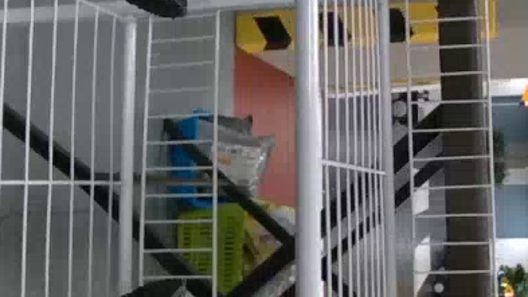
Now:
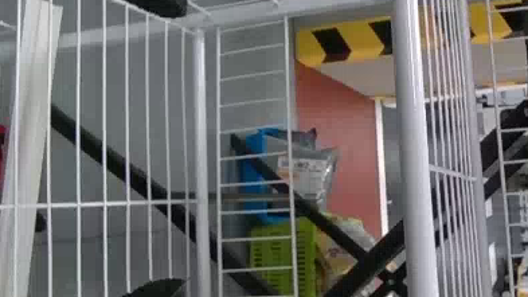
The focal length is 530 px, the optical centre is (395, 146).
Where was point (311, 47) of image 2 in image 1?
[252, 34]
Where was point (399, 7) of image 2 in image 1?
[299, 25]
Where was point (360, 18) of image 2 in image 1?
hidden
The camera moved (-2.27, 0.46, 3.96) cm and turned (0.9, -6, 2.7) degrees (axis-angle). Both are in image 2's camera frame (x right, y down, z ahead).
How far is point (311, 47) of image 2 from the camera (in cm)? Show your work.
Same point in image 1: (252, 34)
Lens distortion: small
Without the rotation = (252, 34) rotated by (-0.9, 6, -2.7) degrees = (306, 50)
Shift in x = 306 - 311 = -5 px, too small to triangulate
Depth by eye: about 163.7 cm
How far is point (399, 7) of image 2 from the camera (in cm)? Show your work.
Same point in image 1: (299, 25)
Lens distortion: small
Without the rotation = (299, 25) rotated by (-0.9, 6, -2.7) degrees = (350, 39)
Shift in x = 350 - 399 = -49 px
Pixels from centre = 350 - 395 = -45 px
Depth = (focal length * move right - pixels from centre * move ahead) / shift = (530 * (-2.27) - (-45) * 3.96) / (-49) = (-1203.1 - (-178.2)) / (-49) = -1024.9 / (-49) = 20.9 cm
